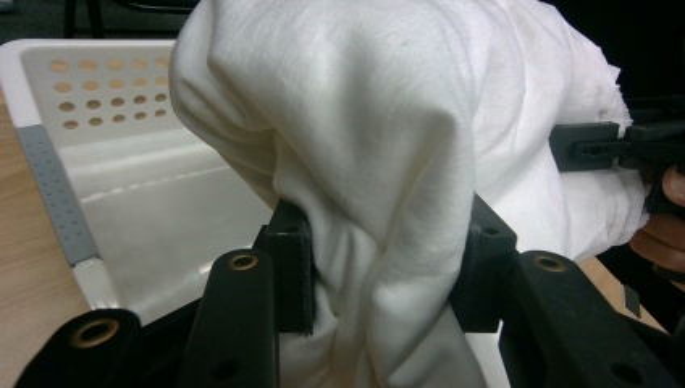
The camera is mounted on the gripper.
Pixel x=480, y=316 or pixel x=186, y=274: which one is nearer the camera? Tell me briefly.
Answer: Pixel x=480, y=316, it seems.
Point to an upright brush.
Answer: This image doesn't seem to have an upright brush in it.
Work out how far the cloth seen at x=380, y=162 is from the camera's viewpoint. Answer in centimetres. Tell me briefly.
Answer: Around 7.4 centimeters.
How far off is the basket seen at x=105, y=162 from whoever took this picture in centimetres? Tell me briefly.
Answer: About 25.8 centimeters.
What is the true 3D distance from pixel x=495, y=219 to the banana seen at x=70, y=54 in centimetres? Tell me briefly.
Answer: I don't see any banana in this image.
